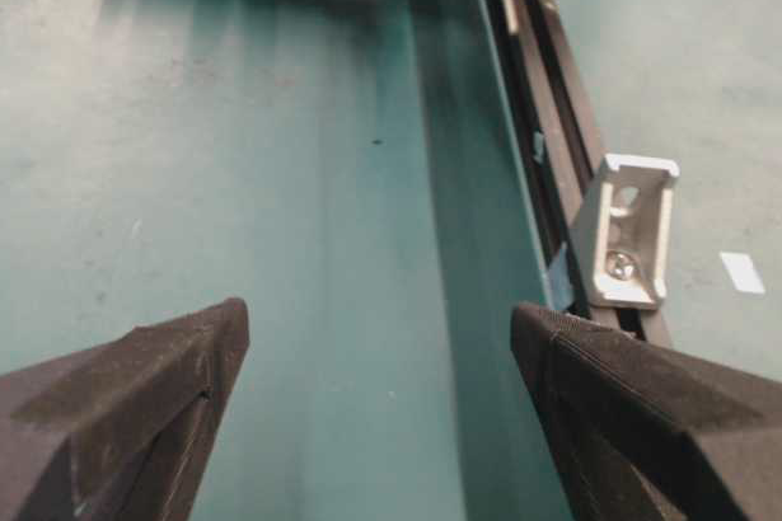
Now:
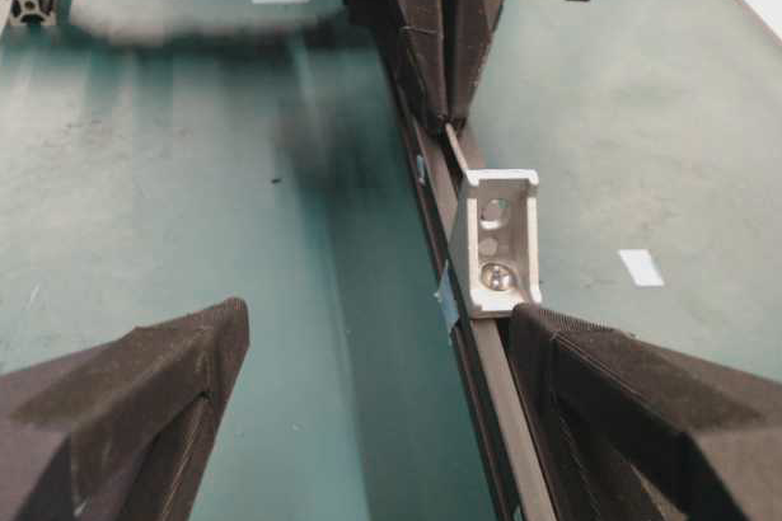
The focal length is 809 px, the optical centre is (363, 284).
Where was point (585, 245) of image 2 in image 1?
[687, 244]
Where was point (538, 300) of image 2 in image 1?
[662, 294]
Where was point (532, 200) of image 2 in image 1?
[668, 192]
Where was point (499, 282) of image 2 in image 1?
[621, 271]
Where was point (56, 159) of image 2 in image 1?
[159, 94]
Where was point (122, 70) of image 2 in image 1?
[227, 10]
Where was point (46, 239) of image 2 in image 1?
[148, 174]
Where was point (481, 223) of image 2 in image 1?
[610, 208]
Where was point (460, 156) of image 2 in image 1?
[587, 138]
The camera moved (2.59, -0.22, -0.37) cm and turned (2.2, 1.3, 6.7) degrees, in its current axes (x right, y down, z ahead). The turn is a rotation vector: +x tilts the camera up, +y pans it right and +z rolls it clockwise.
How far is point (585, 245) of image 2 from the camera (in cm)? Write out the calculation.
In image 1: (687, 244)
Lens distortion: small
Corrected for the turn = (687, 244) rotated by (-2.2, -1.3, -6.7) degrees = (660, 239)
Parallax in x = 660 - 585 = 75 px
Pixels from centre = 660 - 363 = 297 px
Depth = (focal length × move right - pixels from centre × move ahead) / parallax = (809 × 2.59 - 297 × (-0.37)) / 75 = (2095.31 - (-109.89)) / 75 = 2205.2 / 75 = 29.4 cm
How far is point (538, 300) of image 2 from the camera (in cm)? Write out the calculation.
In image 1: (662, 294)
Lens distortion: small
Corrected for the turn = (662, 294) rotated by (-2.2, -1.3, -6.7) degrees = (642, 291)
Parallax in x = 642 - 538 = 104 px
Pixels from centre = 642 - 363 = 279 px
Depth = (focal length × move right - pixels from centre × move ahead) / parallax = (809 × 2.59 - 279 × (-0.37)) / 104 = (2095.31 - (-103.23)) / 104 = 2198.54 / 104 = 21.1 cm
